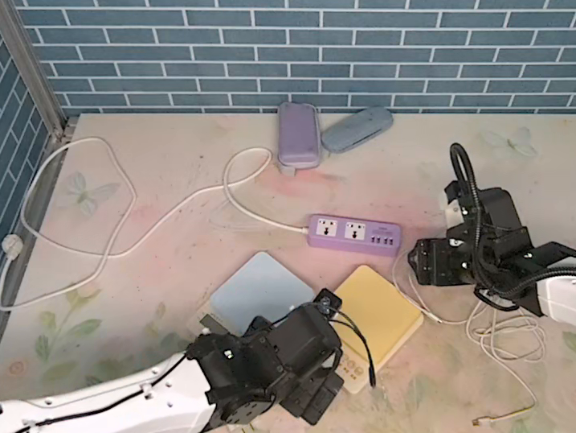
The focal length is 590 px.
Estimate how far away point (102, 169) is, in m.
1.155
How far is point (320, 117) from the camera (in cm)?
124.0
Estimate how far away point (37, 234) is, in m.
1.054
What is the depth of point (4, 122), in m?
1.077
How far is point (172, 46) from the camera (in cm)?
112.6
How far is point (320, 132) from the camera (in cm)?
118.7
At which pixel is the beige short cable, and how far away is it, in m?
(527, 409), 0.860 m
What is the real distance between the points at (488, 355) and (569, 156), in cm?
49.4
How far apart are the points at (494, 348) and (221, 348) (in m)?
0.494
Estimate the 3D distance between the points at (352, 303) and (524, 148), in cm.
52.1
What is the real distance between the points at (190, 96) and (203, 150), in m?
0.125
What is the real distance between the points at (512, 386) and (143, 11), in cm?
88.1
